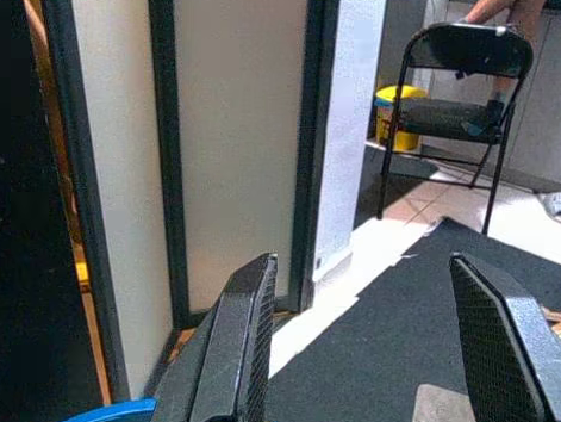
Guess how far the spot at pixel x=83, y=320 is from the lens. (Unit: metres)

Depth: 0.478 metres.

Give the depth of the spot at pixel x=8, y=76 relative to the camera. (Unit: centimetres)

Approximately 35.1 centimetres.

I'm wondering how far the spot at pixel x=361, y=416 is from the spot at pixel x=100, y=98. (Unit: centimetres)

About 81.9 centimetres apart.

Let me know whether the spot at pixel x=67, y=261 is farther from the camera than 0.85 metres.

No

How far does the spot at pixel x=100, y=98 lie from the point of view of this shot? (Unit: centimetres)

About 73.6 centimetres.

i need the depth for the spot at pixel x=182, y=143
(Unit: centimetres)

Maybe 100.9 centimetres.

